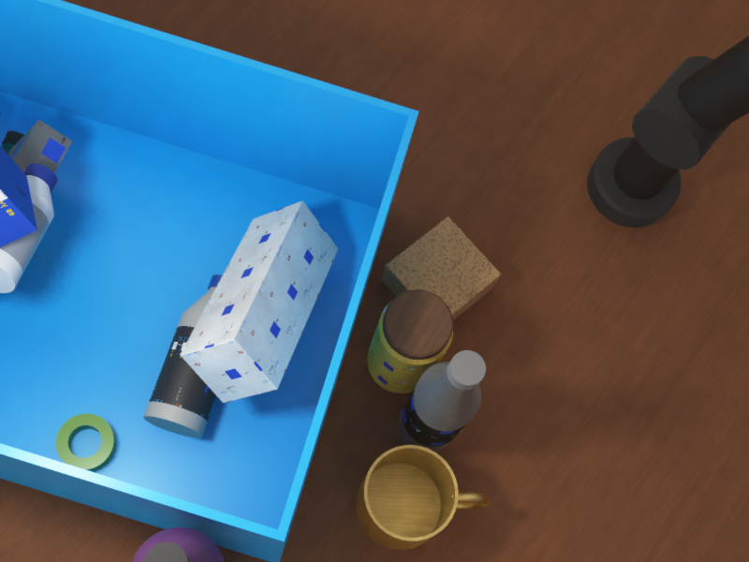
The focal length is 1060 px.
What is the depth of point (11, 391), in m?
1.060
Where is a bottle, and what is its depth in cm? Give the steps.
Location: (443, 402)
Edge pixels: (416, 383), (472, 417)
Size in pixels = √((472 - 416)² + (417 - 383)²) = 66 px
Real size ≈ 5.8 cm
Depth = focal length × real size / size in pixels = 1060 × 5.8 / 66 = 93.2 cm
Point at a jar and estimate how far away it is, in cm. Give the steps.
Location: (409, 339)
Edge pixels: (376, 329), (444, 354)
Size in pixels = √((444 - 376)² + (354 - 329)²) = 72 px
Real size ≈ 6.8 cm
Depth = focal length × real size / size in pixels = 1060 × 6.8 / 72 = 100.1 cm
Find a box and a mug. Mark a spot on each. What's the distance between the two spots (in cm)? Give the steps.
Box: at (261, 304), depth ≈ 97.2 cm
Mug: at (410, 497), depth ≈ 106.5 cm
Gap in the image plane ≈ 24.1 cm
Depth gap = 106.5 - 97.2 = 9.3 cm
Distance = √(gap in the image plane² + depth gap²) = √(24.1² + 9.3²) = 25.8 cm
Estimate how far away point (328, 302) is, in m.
1.126
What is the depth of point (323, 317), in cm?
111.9
